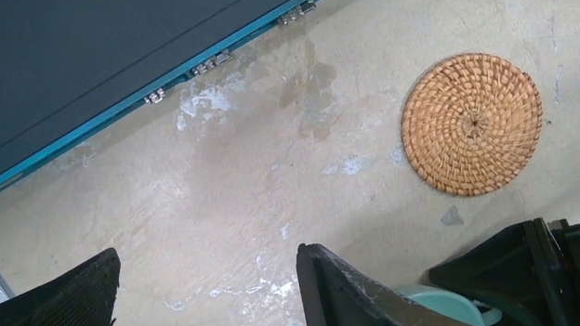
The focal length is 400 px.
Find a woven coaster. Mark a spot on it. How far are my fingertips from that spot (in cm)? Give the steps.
Where the fingertips would meet: pixel (214, 253), depth ≈ 14.8 cm
Woven coaster: pixel (471, 116), depth ≈ 29.9 cm
Ahead = object depth − fingertip depth = 29.9 − 14.8 = 15.1 cm
Right of the fingertips ≈ 18.6 cm
Down from the fingertips ≈ -7.7 cm
Total distance = √(ahead² + right² + down²) = √(15.1² + 18.6² + (-7.7)²) = 25.2 cm
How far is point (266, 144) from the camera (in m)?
0.307
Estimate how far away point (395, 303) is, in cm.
8.8
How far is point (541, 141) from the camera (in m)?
0.308
